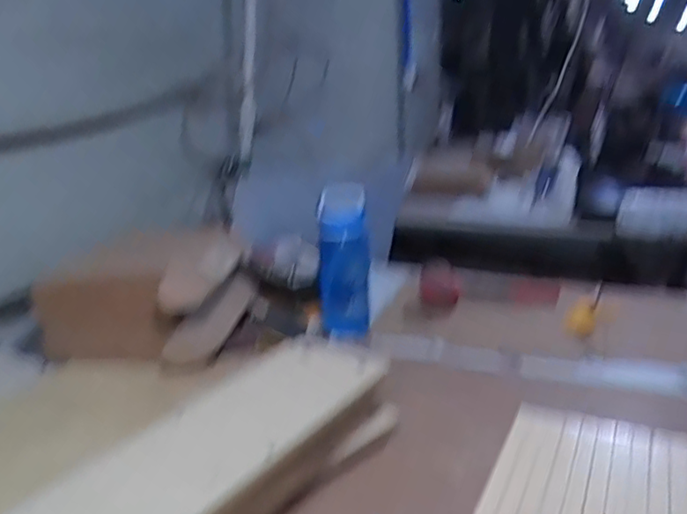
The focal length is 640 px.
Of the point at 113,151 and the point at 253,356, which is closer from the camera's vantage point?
the point at 253,356

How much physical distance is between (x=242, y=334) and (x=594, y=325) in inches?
29.45

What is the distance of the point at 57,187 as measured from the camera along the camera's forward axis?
52.51 inches

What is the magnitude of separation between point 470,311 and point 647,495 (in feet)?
3.073

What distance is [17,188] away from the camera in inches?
49.34

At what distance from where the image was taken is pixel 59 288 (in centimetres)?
118.4

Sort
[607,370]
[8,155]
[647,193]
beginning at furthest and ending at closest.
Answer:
1. [647,193]
2. [8,155]
3. [607,370]

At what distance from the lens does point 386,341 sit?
1.256 meters

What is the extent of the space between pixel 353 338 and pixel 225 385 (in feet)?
1.086

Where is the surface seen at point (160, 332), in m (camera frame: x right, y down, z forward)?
(-0.338, 0.139, 1.174)

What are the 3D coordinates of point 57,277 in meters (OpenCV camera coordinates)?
(-0.530, 0.038, 1.177)

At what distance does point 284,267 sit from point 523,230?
40.11 inches

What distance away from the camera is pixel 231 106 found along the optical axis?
207.8 cm

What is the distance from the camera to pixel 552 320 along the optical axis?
4.587 feet

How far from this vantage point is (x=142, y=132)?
62.15 inches

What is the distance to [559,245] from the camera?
7.235ft

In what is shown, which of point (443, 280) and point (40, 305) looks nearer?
point (40, 305)

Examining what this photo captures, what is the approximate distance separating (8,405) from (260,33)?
1.369 meters

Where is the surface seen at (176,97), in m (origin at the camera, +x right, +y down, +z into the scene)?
(-0.442, -0.424, 1.684)

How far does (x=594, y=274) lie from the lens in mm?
2316

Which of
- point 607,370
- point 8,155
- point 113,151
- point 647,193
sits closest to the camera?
point 607,370

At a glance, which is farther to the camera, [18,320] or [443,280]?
[443,280]

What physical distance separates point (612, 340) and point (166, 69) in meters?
1.373
